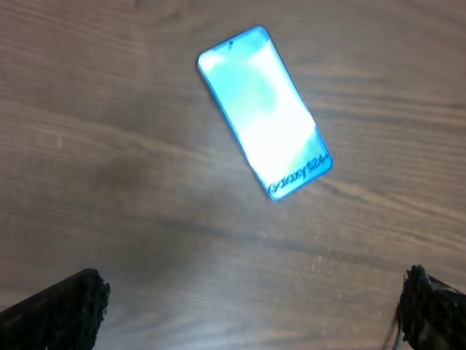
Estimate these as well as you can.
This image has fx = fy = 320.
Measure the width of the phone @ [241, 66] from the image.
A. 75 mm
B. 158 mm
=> A
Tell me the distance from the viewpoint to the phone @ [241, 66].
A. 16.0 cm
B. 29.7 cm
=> B
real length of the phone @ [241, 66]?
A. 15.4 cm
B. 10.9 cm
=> A
